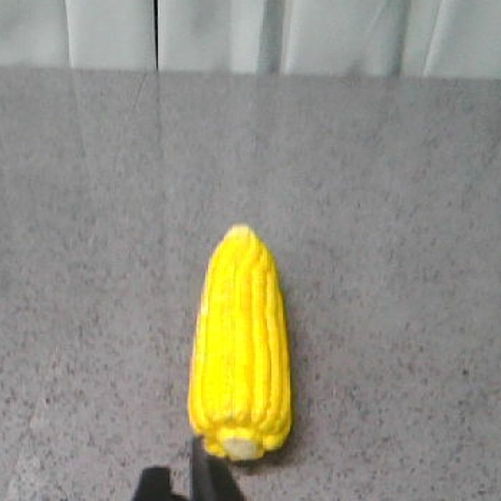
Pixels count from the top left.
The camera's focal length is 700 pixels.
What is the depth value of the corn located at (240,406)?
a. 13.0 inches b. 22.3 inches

a

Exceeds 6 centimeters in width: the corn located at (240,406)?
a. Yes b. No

b

